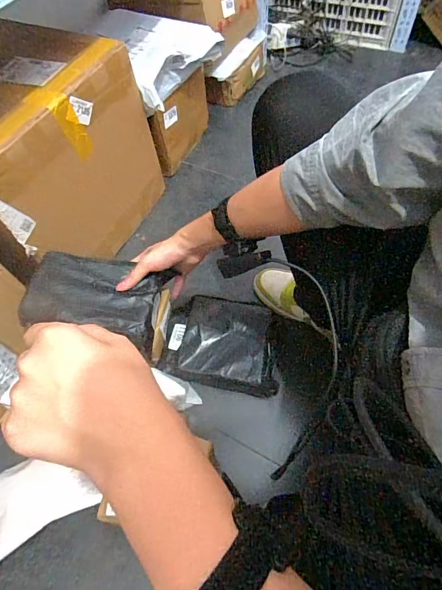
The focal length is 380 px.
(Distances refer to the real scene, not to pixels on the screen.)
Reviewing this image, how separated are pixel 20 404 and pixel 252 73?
1404mm

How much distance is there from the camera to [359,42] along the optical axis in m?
1.42

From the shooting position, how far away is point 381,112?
1.073ft

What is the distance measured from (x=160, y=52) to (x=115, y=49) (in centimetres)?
20.0

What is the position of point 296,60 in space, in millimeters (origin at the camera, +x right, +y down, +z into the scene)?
(304, -953, 1454)

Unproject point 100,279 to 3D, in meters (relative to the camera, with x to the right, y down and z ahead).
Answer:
(-0.194, -0.029, 0.609)

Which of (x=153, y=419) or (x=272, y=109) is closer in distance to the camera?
(x=153, y=419)

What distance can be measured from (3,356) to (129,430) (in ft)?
2.07

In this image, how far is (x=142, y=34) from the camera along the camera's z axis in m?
0.94

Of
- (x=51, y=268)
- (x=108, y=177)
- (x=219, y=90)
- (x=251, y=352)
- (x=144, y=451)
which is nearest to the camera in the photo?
(x=144, y=451)

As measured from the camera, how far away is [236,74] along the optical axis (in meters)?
1.23

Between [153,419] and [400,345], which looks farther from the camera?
[400,345]

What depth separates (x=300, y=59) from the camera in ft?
4.76

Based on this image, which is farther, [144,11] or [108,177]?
[144,11]

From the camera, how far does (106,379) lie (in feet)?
0.80

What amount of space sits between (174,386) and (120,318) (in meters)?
0.13

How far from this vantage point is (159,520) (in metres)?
0.21

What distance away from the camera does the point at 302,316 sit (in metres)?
0.81

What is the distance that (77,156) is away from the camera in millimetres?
738

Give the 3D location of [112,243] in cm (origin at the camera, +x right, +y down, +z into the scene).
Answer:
(-27.4, -13.7, 94.9)

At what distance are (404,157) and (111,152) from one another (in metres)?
0.70

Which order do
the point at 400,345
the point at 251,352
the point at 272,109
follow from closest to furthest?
the point at 400,345 → the point at 251,352 → the point at 272,109

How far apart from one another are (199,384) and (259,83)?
45.10 inches
